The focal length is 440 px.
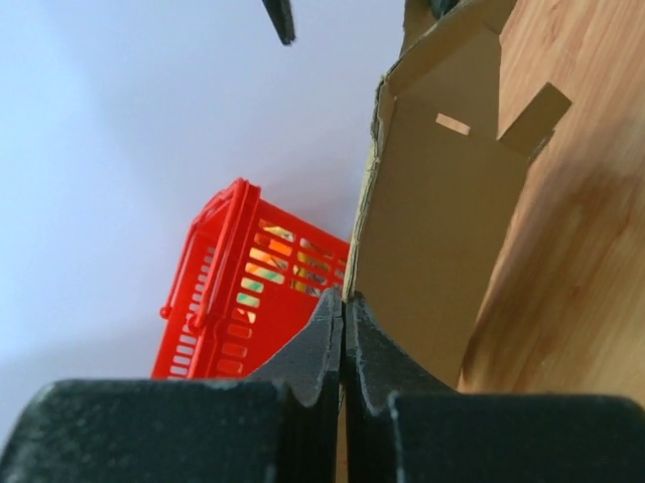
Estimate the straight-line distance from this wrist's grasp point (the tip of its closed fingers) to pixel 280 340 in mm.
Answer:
312

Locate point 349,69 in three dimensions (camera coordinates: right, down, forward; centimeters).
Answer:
(4.4, -28.0, 71.0)

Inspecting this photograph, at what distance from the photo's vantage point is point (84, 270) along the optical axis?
693mm

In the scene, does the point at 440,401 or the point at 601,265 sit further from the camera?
the point at 601,265

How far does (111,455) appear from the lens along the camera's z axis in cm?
3.1

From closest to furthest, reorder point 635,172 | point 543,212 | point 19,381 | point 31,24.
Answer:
1. point 635,172
2. point 543,212
3. point 31,24
4. point 19,381

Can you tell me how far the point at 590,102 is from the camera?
0.374m

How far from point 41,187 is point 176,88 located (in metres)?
0.242

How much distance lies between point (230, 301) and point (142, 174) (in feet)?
1.173

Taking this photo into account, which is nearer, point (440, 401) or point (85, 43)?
point (440, 401)

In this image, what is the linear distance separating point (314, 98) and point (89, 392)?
717 mm

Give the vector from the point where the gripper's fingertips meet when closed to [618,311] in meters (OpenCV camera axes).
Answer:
(0.204, 0.031, 0.147)

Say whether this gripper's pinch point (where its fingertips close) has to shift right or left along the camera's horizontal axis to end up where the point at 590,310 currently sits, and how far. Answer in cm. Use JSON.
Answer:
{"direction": "right", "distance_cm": 19.5}

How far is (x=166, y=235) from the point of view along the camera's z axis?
2.331ft

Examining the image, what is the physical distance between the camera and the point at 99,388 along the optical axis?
0.034m

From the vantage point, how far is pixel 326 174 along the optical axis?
2.452 ft

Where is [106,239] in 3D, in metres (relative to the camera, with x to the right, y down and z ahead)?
(-0.332, -0.002, 0.689)

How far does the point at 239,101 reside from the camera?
68.2 cm

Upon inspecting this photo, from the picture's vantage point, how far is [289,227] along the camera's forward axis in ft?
1.512

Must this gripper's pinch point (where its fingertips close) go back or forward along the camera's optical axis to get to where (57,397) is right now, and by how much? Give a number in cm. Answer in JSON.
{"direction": "back", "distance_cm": 11.5}

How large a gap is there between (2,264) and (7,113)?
0.714 feet

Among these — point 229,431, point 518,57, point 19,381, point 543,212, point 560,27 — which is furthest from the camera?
point 19,381

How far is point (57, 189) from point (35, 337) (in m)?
0.239

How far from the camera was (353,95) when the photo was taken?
0.723 metres

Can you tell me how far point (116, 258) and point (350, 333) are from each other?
2.237ft

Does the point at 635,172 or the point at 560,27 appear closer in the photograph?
the point at 635,172

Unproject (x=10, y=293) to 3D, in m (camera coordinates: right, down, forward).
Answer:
(-0.467, 0.078, 0.675)
